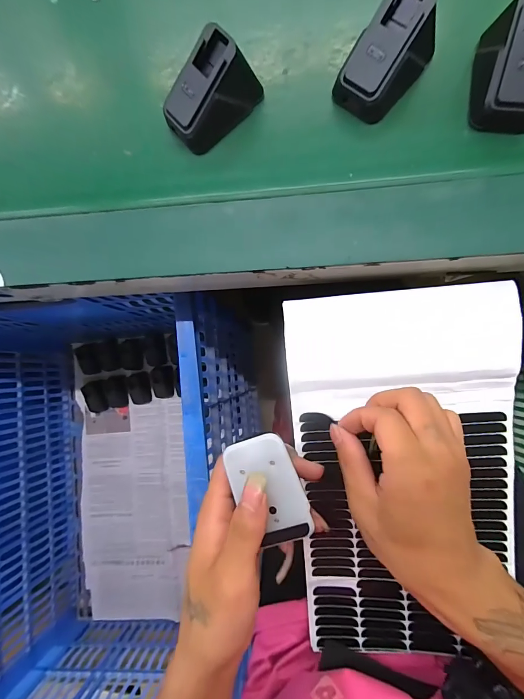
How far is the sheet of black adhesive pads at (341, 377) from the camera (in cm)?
27.1
